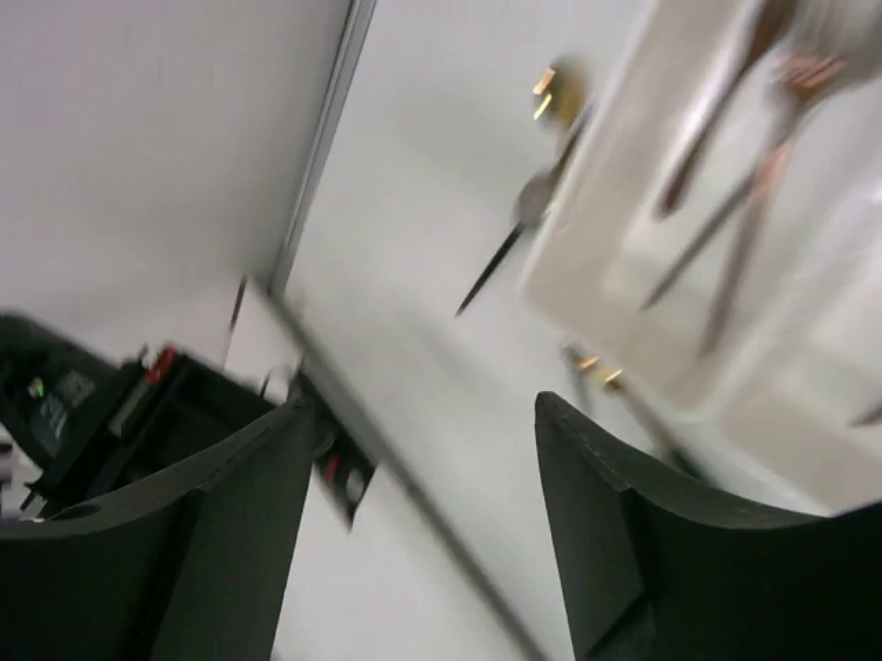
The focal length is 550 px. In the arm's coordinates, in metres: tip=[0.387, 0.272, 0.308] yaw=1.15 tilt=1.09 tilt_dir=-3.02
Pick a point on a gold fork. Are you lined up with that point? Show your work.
Gold fork: pixel (813, 65)
Going straight down, the gripper lands at: (745, 356)
Error right in the picture ≈ 0.042 m
Error up in the picture ≈ 0.164 m
Picture right, in the arm's axes = (cos(yaw), sin(yaw)) = (cos(1.15), sin(1.15)) = (0.408, 0.913)
Picture up, in the arm's axes = (-sin(yaw), cos(yaw)) = (-0.913, 0.408)
Move = error right × picture right + error up × picture up = 0.042 × (0.408, 0.913) + 0.164 × (-0.913, 0.408) = (-0.133, 0.105) m
New position = tip + move = (0.387, 0.272) + (-0.133, 0.105) = (0.254, 0.377) m
Distance to move = √((-0.133)² + 0.105²) = 0.169 m
Lined up (within 0.02 m)? 0.169 ≥ 0.02, so no
